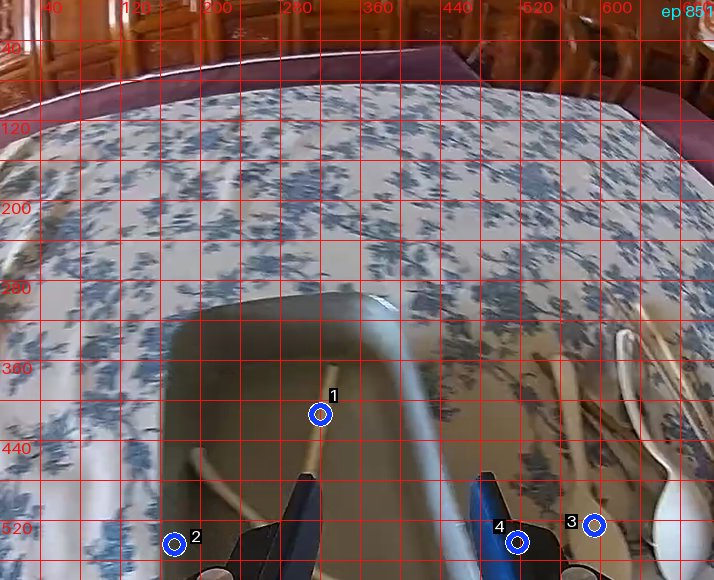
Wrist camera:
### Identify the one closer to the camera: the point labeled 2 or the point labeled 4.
the point labeled 4

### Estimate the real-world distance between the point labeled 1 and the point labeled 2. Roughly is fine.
112 mm

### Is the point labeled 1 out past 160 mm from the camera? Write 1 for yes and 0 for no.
1

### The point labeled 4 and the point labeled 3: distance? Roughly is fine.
181 mm

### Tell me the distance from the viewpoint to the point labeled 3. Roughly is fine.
215 mm

